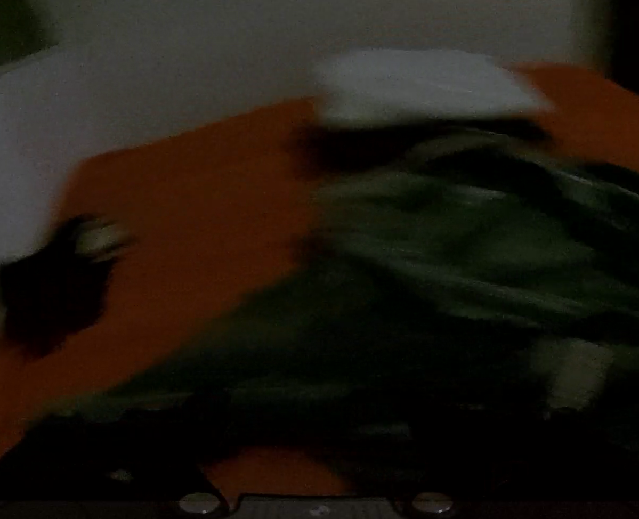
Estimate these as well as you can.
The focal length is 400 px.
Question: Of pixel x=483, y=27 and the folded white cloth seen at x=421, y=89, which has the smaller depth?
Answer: The folded white cloth seen at x=421, y=89, it seems.

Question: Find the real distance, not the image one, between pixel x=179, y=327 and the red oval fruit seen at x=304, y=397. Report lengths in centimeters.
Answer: I can't answer that: there isn't a red oval fruit in the photo.

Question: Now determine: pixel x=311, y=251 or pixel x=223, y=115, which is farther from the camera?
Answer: Pixel x=223, y=115, by depth.

